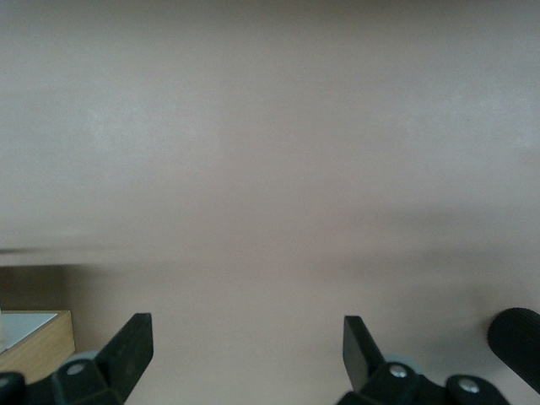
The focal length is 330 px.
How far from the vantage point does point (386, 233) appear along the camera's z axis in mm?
520

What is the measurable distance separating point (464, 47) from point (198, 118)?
0.41m

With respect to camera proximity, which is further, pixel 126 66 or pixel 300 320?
pixel 300 320

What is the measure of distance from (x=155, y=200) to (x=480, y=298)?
55.4 centimetres

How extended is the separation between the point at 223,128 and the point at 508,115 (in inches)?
17.07

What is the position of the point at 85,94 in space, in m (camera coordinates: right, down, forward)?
(-0.288, -0.168, 0.500)

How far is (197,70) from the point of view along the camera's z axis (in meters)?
0.49

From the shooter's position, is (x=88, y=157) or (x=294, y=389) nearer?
(x=88, y=157)

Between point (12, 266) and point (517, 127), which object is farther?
point (12, 266)

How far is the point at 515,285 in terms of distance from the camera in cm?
52.8

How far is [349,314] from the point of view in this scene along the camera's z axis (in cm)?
54.2

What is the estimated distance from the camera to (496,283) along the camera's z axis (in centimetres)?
52.8

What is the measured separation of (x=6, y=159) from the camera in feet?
1.70

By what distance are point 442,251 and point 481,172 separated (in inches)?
5.35

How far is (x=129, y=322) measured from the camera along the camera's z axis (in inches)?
5.45

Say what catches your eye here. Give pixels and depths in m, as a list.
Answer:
- box (34,342): 0.476 m

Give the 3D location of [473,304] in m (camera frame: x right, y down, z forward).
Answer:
(0.333, 0.166, 0.535)

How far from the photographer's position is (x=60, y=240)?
1.754ft
